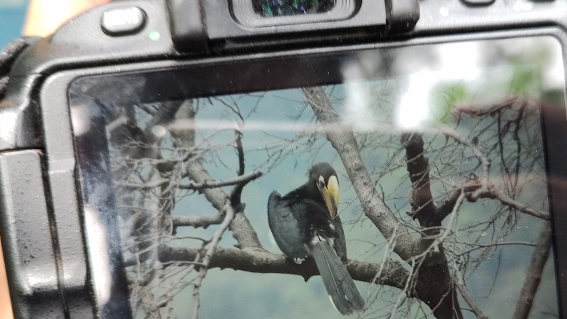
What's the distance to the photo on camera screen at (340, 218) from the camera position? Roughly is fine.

12 centimeters

